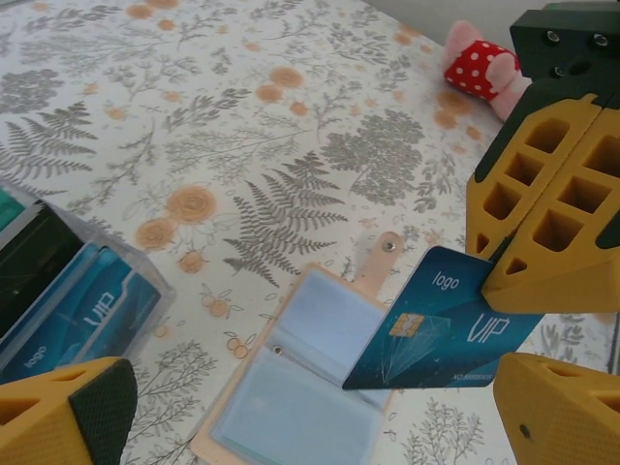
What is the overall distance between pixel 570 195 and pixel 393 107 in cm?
38.6

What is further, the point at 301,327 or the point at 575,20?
the point at 301,327

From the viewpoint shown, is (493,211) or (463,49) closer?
(493,211)

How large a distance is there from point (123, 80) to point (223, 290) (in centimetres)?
26.1

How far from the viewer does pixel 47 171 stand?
32.0cm

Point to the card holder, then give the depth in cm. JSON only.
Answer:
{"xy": [291, 387], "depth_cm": 25.9}

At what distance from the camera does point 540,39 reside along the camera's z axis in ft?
0.42

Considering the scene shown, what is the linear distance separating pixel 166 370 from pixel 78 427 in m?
0.20

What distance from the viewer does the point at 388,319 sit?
0.11m

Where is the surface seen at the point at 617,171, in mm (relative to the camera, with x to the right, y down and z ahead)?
(89, -17, 108)

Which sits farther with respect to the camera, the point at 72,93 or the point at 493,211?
the point at 72,93

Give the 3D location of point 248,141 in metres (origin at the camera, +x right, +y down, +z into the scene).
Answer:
(-0.058, -0.092, 0.386)

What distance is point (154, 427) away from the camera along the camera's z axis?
237mm

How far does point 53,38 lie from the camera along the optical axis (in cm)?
41.0

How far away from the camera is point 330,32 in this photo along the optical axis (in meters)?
0.53

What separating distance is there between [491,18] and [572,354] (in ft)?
1.73

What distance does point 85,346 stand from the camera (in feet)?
0.74

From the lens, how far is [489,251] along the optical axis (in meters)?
0.12
